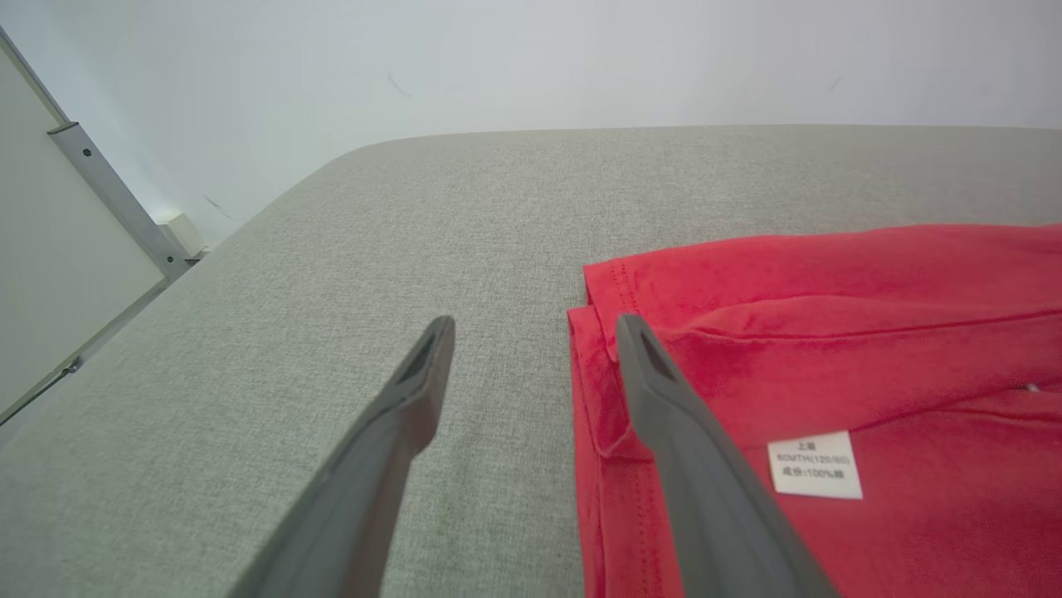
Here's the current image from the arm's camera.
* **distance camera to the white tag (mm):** 131
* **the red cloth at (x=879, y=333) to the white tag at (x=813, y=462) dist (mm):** 62
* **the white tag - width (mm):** 28
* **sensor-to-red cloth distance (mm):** 152
